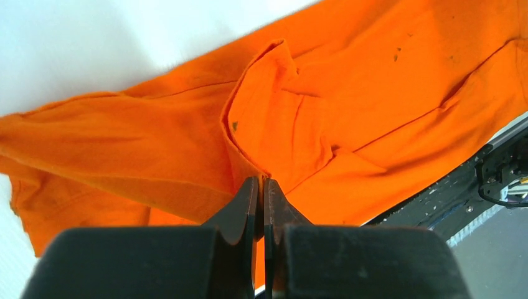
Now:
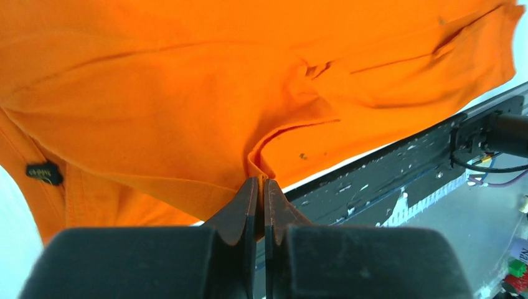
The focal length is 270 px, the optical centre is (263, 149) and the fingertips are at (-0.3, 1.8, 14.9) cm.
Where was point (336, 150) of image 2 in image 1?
[353, 216]
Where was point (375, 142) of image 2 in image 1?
[390, 201]
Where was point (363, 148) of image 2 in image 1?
[378, 209]
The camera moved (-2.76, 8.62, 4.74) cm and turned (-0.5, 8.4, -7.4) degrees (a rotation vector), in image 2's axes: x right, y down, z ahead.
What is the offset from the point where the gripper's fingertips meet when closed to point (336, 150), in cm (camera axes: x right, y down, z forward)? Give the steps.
Same point in image 1: (353, 216)
Lens distortion: small
Without the rotation = (353, 216) rotated by (0.5, -8.4, 7.4) degrees = (302, 219)
Parallax in y = 219 - 150 = 69 px
Pixels from centre = 219 - 149 = 70 px
Depth = (focal length * move down - pixels from centre * move ahead) / parallax = (270 * 8.62 - 70 * 4.74) / 69 = (2327.4 - 331.8) / 69 = 1995.6 / 69 = 28.9 cm
Right of the camera = (x - centre x) * depth / focal length = (336 - 263) * 28.9 / 270 = 7.8 cm
Down from the camera = (y - centre y) * depth / focal length = (150 - 149) * 28.9 / 270 = 0.1 cm
Offset = (right, down, depth) - fingertips = (7.8, 0.1, 28.9) - (-0.3, 1.8, 14.9) = (8.1, -1.7, 14.0) cm
Would the fingertips close on that exact spot? no
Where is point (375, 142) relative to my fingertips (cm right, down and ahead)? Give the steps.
Same point in image 1: (390, 201)
Lens distortion: small
Without the rotation = (390, 201) rotated by (0.5, -8.4, 7.4) degrees = (337, 208)
Parallax in y = 208 - 142 = 66 px
Pixels from centre = 208 - 149 = 59 px
Depth = (focal length * move down - pixels from centre * move ahead) / parallax = (270 * 8.62 - 59 * 4.74) / 66 = (2327.4 - 279.66) / 66 = 2047.74 / 66 = 31.0 cm
Right of the camera = (x - centre x) * depth / focal length = (375 - 263) * 31.0 / 270 = 12.9 cm
Down from the camera = (y - centre y) * depth / focal length = (142 - 149) * 31.0 / 270 = -0.8 cm
Offset = (right, down, depth) - fingertips = (12.9, -0.8, 31.0) - (-0.3, 1.8, 14.9) = (13.2, -2.6, 16.1) cm
Would the fingertips close on that exact spot? no
